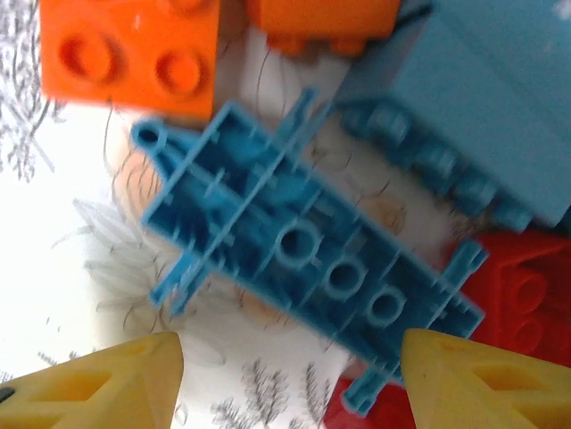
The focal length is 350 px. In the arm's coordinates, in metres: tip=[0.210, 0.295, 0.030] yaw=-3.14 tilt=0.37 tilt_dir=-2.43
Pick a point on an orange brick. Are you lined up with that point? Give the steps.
Orange brick: pixel (134, 54)
Going straight down, the gripper lands at: (275, 316)
Gap right in the picture: about -0.033 m
Gap up in the picture: about 0.072 m
Picture right, in the arm's axes = (cos(yaw), sin(yaw)) = (cos(-3.14), sin(-3.14)) = (-1.000, -0.002)
Picture up, in the arm's axes = (-sin(yaw), cos(yaw)) = (0.002, -1.000)
Move = gap right * picture right + gap up * picture up = -0.033 * (-1.000, -0.002) + 0.072 * (0.002, -1.000) = (0.033, -0.072) m
Goal = tip + move = (0.210, 0.295) + (0.033, -0.072) = (0.243, 0.223) m
Distance to move = sqrt(0.033^2 + (-0.072)^2) = 0.079 m
Lined up (within 0.02 m)? 0.079 >= 0.02, so no
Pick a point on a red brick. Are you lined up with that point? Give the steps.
Red brick: pixel (526, 286)
Going straight down, the gripper lands at: (275, 316)
Gap right in the picture: about 0.075 m
Gap up in the picture: about 0.009 m
Picture right, in the arm's axes = (cos(yaw), sin(yaw)) = (cos(-3.14), sin(-3.14)) = (-1.000, -0.002)
Picture up, in the arm's axes = (-sin(yaw), cos(yaw)) = (0.002, -1.000)
Move = gap right * picture right + gap up * picture up = 0.075 * (-1.000, -0.002) + 0.009 * (0.002, -1.000) = (-0.075, -0.009) m
Goal = tip + move = (0.210, 0.295) + (-0.075, -0.009) = (0.135, 0.286) m
Distance to move = sqrt((-0.075)^2 + (-0.009)^2) = 0.076 m
Lined up (within 0.02 m)? 0.076 >= 0.02, so no
